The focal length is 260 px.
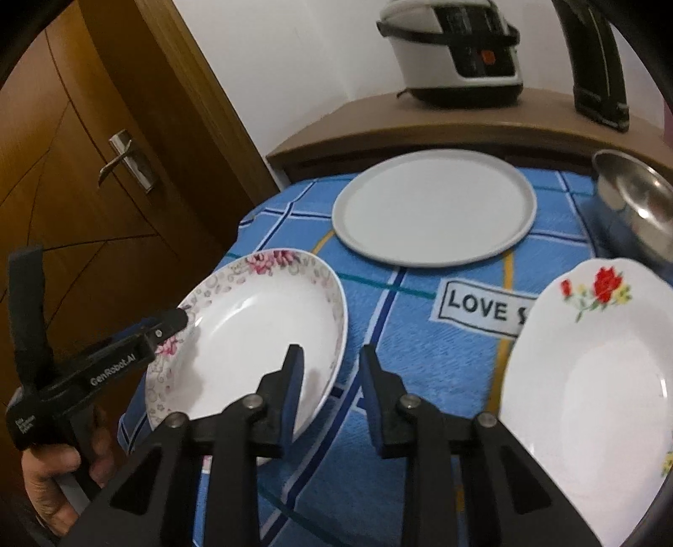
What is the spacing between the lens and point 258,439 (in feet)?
0.214

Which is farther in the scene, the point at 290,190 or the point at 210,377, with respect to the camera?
the point at 290,190

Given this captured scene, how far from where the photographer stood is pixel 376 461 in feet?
0.344

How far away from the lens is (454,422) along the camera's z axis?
70 millimetres

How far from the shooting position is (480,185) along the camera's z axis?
20.7 cm

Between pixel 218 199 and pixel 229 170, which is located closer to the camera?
pixel 229 170

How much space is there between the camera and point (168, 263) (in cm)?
48.2

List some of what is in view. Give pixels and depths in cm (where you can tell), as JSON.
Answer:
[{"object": "steel bowl", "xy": [639, 206]}, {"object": "rice cooker", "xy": [454, 46]}, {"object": "plain grey plate", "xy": [433, 211], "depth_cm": 20.7}]

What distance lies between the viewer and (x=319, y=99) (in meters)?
0.497

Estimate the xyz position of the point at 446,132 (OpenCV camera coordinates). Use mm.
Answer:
(144, -190, 249)

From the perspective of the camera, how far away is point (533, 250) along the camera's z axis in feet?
0.466

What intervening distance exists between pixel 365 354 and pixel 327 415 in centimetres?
5.1

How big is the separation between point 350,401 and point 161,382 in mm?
144

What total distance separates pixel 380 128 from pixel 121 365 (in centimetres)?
37.1

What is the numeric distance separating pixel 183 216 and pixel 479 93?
0.600 m

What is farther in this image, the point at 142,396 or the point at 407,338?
the point at 142,396

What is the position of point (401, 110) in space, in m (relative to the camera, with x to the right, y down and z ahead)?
(0.120, -0.295, 0.342)

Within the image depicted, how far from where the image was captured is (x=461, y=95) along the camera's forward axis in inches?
9.74
